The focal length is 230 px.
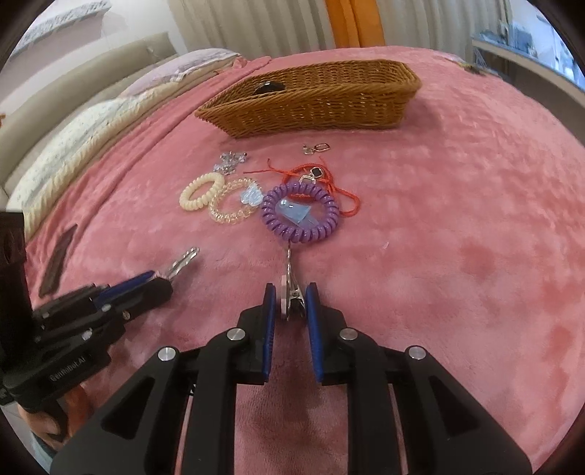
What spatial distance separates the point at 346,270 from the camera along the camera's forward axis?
0.422ft

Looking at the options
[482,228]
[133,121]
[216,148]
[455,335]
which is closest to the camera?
[455,335]

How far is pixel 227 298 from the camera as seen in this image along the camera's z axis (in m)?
0.136

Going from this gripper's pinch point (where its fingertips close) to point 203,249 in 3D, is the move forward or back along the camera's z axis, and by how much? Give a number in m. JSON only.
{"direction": "forward", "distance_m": 0.039}

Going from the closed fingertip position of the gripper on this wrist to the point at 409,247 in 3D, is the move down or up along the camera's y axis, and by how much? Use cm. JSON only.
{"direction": "up", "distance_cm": 3.1}

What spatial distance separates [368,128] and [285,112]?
9.7 centimetres

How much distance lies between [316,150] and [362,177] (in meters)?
0.063

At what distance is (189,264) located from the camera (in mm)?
162

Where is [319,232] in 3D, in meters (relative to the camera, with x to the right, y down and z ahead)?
(0.018, -0.003, 0.144)

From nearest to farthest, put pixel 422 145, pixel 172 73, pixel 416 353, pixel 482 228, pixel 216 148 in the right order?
pixel 416 353 → pixel 482 228 → pixel 422 145 → pixel 216 148 → pixel 172 73

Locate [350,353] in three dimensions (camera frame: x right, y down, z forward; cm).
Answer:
(2.1, 4.1, 7.1)

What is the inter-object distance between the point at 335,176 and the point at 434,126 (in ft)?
0.523

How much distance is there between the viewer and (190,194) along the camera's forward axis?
8.93 inches

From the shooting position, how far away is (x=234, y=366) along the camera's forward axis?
0.066 meters

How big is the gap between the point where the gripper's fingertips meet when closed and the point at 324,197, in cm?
7.5

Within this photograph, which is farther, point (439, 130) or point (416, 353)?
point (439, 130)

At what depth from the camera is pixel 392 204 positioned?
0.150 meters

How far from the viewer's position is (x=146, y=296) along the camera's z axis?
0.393 feet

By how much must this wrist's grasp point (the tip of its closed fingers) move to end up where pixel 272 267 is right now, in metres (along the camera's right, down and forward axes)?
(-0.013, -0.017, 0.014)

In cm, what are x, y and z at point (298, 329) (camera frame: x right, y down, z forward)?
(0.4, 4.9, 11.2)

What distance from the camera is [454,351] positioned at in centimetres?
8.0

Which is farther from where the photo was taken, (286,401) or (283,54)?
(283,54)

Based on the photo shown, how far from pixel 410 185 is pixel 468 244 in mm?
67

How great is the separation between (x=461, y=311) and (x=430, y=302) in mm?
21

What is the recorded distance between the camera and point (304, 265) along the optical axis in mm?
138

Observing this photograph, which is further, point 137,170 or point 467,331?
point 137,170

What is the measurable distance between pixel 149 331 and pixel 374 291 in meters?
0.156
